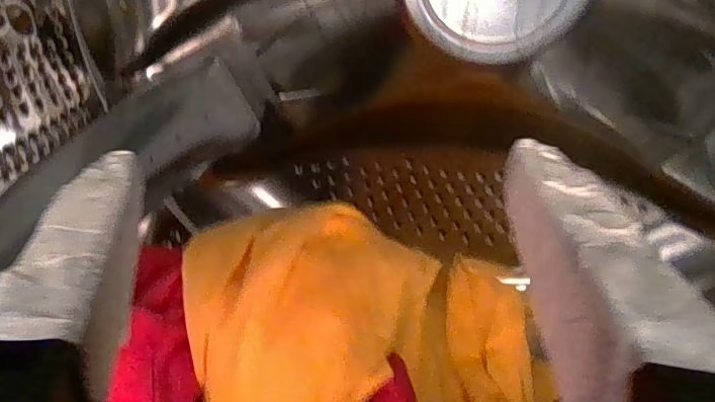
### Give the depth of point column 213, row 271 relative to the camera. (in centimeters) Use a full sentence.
The camera sees point column 213, row 271 at a depth of 28.0 centimeters.

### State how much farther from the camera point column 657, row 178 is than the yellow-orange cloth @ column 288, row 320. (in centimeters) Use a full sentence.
Relative to the camera, point column 657, row 178 is deeper than the yellow-orange cloth @ column 288, row 320 by 18.2 centimeters.

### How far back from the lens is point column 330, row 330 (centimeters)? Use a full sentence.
From where the picture was taken, point column 330, row 330 is about 28.2 centimeters away.

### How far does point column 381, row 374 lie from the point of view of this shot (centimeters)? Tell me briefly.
Point column 381, row 374 is at a depth of 29.7 centimeters.

